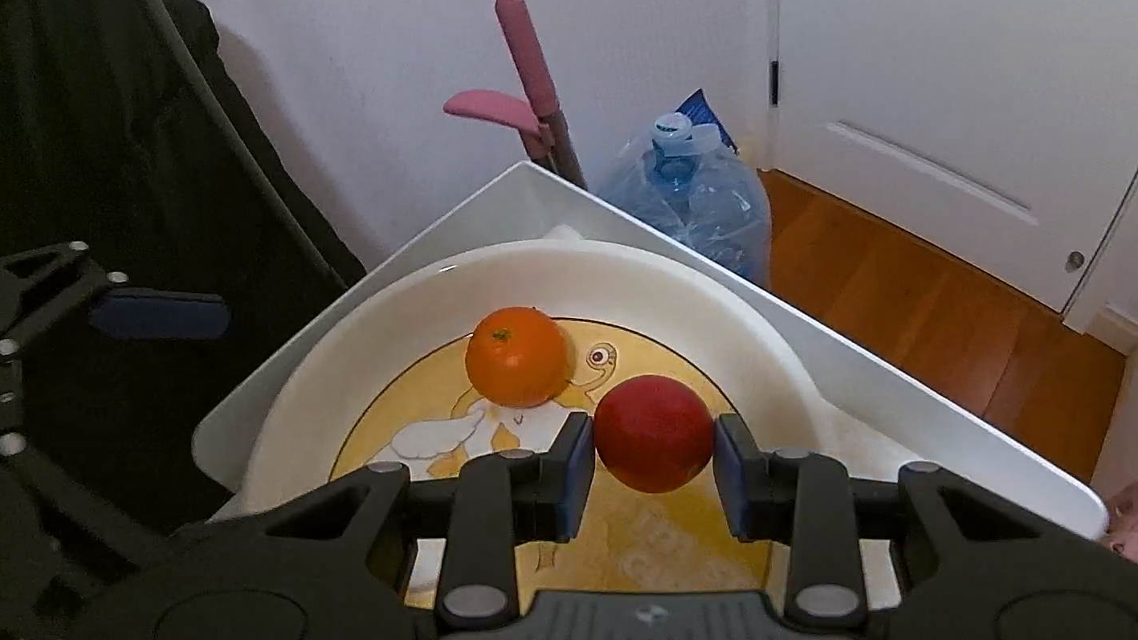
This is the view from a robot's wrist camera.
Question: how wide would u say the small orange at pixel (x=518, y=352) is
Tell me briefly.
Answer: Approximately 3.7 cm.

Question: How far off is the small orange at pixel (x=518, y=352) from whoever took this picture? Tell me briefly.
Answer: 19.7 cm, roughly.

